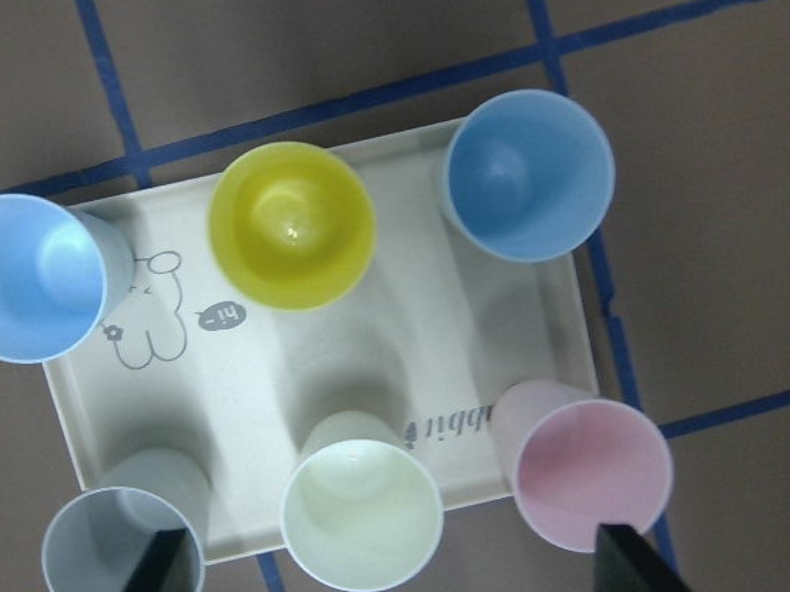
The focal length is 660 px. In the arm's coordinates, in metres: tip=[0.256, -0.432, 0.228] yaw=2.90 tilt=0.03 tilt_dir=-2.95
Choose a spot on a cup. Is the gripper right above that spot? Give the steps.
Cup: pixel (30, 270)
Going straight down, the gripper lands at: (350, 364)
Gap right in the image ≈ -0.171 m
Gap up in the image ≈ 0.061 m
Image right, in the arm's axes = (cos(yaw), sin(yaw)) = (cos(2.90), sin(2.90)) = (-0.971, 0.239)
Image up, in the arm's axes = (-sin(yaw), cos(yaw)) = (-0.239, -0.971)
Move = gap right × image right + gap up × image up = -0.171 × (-0.971, 0.239) + 0.061 × (-0.239, -0.971) = (0.151, -0.100) m
Goal = tip + move = (0.256, -0.432) + (0.151, -0.100) = (0.407, -0.532) m
Distance to move = √(0.151² + (-0.100)²) = 0.181 m
Lined up (within 0.02 m)? 0.181 ≥ 0.02, so no
